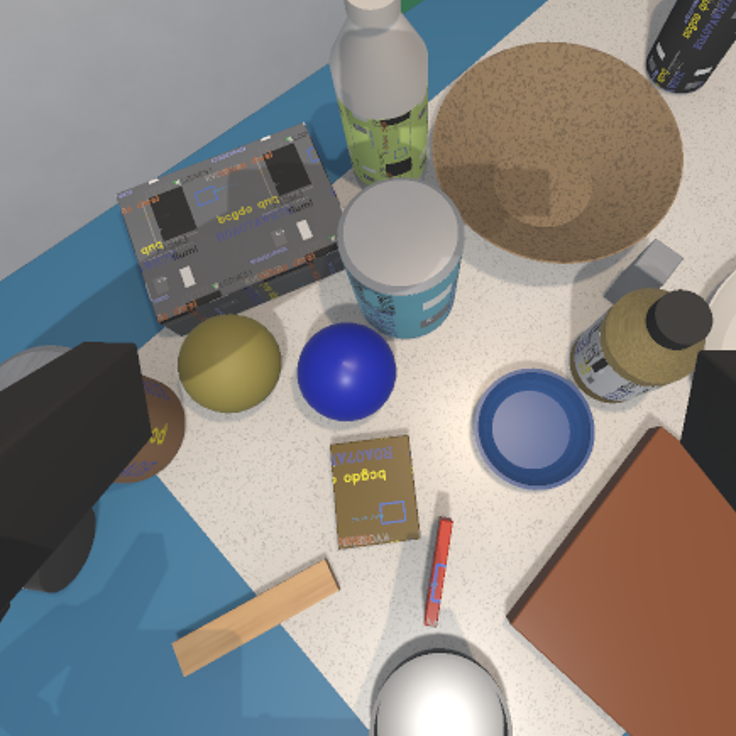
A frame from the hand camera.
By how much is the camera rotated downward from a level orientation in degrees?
Around 78°
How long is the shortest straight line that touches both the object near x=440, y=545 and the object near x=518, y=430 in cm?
Around 4.2 cm
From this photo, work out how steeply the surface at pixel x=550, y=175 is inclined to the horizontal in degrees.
Around 0°
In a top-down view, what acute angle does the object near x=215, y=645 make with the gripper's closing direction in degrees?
Around 28°
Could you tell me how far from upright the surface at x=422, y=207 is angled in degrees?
Around 90°
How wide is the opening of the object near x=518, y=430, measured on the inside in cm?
Around 7.7 cm
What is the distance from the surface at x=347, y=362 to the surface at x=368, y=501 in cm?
Around 10.0 cm
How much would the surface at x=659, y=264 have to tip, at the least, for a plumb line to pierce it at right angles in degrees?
Around 0°
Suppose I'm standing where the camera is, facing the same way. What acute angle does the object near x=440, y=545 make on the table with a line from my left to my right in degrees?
Around 79°
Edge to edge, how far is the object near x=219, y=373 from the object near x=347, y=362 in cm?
Around 1.3 cm
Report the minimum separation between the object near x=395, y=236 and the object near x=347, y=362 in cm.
Around 0.7 cm
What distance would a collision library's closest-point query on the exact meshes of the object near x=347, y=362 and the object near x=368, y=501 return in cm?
Around 1.7 cm
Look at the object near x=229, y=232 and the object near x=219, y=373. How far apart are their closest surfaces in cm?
Around 1.1 cm
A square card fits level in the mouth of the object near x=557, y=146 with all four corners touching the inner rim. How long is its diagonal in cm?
Around 17.4 cm
